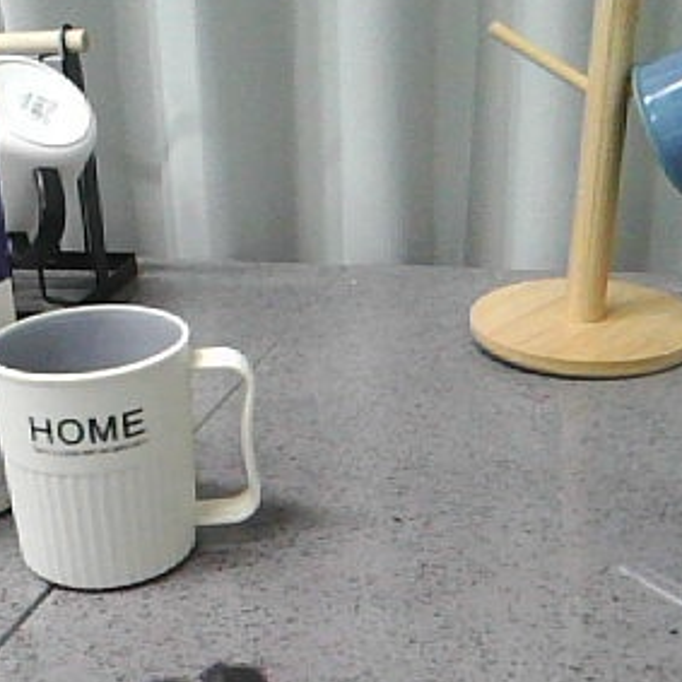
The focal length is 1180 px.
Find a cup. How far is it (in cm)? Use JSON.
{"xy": [92, 379], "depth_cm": 43.7}
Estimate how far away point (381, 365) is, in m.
0.67
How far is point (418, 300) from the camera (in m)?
0.77
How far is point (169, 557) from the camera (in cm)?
48.7
